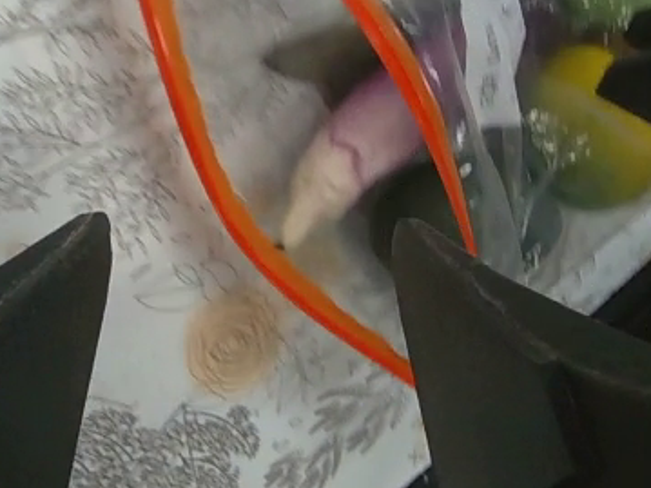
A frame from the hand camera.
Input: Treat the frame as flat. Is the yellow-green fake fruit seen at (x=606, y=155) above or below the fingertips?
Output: The yellow-green fake fruit seen at (x=606, y=155) appears above the fingertips in the frame.
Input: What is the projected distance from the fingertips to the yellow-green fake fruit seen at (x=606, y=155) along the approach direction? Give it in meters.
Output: Along where the gripper points, the separation between its tips and the yellow-green fake fruit seen at (x=606, y=155) is 0.10 meters.
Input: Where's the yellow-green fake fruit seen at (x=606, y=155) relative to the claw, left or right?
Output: Aligning the TCP with the yellow-green fake fruit seen at (x=606, y=155) requires a shift to the right.
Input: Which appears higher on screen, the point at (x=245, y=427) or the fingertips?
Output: In the frame, the fingertips appear higher than the point at (x=245, y=427).
